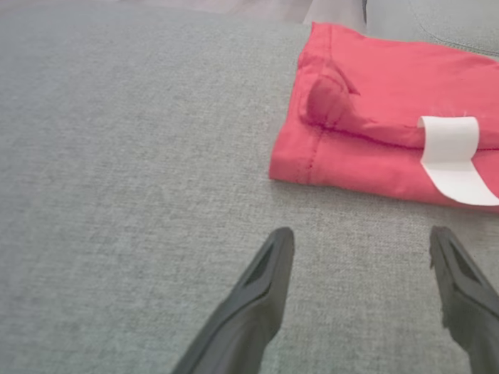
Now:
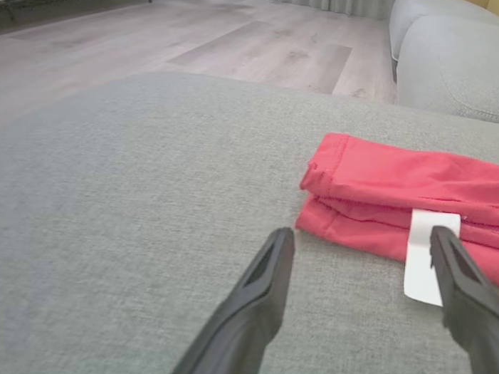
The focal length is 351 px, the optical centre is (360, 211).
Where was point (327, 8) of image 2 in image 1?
out of view
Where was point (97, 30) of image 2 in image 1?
out of view
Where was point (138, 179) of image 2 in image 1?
[0, 119]
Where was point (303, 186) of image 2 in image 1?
moved
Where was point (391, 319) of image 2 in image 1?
[321, 283]
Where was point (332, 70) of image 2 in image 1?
[297, 10]
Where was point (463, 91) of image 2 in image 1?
[433, 21]
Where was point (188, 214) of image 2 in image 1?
[58, 160]
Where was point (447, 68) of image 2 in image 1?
out of view
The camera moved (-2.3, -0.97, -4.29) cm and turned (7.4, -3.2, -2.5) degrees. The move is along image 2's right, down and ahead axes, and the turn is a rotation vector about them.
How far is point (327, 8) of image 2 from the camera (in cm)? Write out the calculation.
Same point in image 1: out of view, so can't triangulate
Depth: about 326.6 cm
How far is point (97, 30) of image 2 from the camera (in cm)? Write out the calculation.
Same point in image 1: out of view, so can't triangulate
Depth: about 170.7 cm
